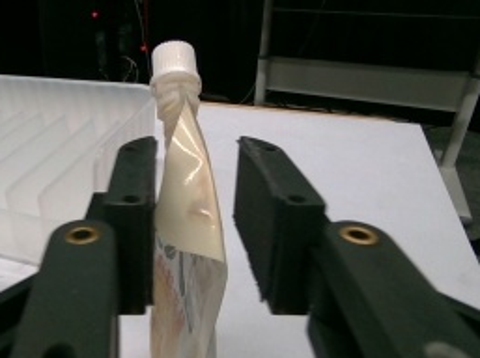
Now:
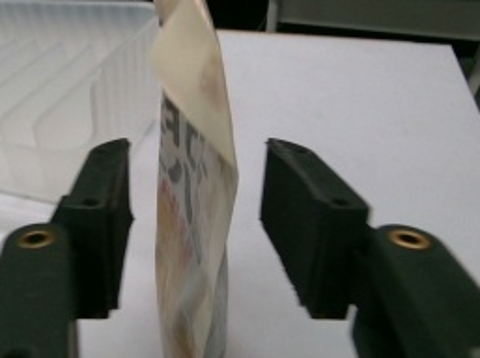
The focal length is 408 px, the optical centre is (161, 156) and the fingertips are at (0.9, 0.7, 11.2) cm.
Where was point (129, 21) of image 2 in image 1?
[128, 101]
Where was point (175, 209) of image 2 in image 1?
[170, 282]
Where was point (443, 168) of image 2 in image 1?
[415, 241]
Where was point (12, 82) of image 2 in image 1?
[19, 154]
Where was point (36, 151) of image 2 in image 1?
[39, 220]
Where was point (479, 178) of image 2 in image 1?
[447, 251]
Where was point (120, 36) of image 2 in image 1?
[119, 113]
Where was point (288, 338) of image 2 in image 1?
out of view
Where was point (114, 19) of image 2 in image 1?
[114, 98]
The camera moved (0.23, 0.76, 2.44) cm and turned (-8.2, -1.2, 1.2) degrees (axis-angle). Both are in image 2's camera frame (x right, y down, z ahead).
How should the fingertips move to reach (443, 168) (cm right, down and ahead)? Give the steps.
In image 1: (415, 241)
Lens distortion: small
Without the rotation = (415, 241) rotated by (8.2, 1.2, -1.2) degrees = (423, 177)
Shift in x = 423 - 443 = -20 px
Pixels from centre = 423 - 161 = 262 px
Depth = (focal length * move right - pixels from centre * move ahead) / shift = (408 * 0.23 - 262 * 2.44) / (-20) = (93.84 - 639.28) / (-20) = -545.44 / (-20) = 27.3 cm
Right of the camera ~ 19.1 cm
Down from the camera ~ 0.8 cm
Offset = (right, down, depth) - fingertips = (19.1, 0.8, 27.3) - (0.9, 0.7, 11.2) = (18.2, 0.1, 16.1) cm
If I closed now, would that point be between the fingertips? no
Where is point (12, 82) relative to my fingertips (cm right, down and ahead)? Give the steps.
In image 1: (19, 154)
Lens distortion: small
Without the rotation = (19, 154) rotated by (8.2, 1.2, -1.2) degrees = (26, 98)
Shift in y = 98 - 82 = 16 px
Pixels from centre = 98 - 156 = -58 px
Depth = (focal length * move down - pixels from centre * move ahead) / shift = (408 * 0.76 - (-58) * 2.44) / 16 = (310.08 - (-141.52)) / 16 = 451.6 / 16 = 28.2 cm
Right of the camera = (x - centre x) * depth / focal length = (12 - 161) * 28.2 / 408 = -10.3 cm
Down from the camera = (y - centre y) * depth / focal length = (82 - 156) * 28.2 / 408 = -5.1 cm
Offset = (right, down, depth) - fingertips = (-10.3, -5.1, 28.2) - (0.9, 0.7, 11.2) = (-11.2, -5.8, 17.0) cm
If I closed now, would that point be between the fingertips? no
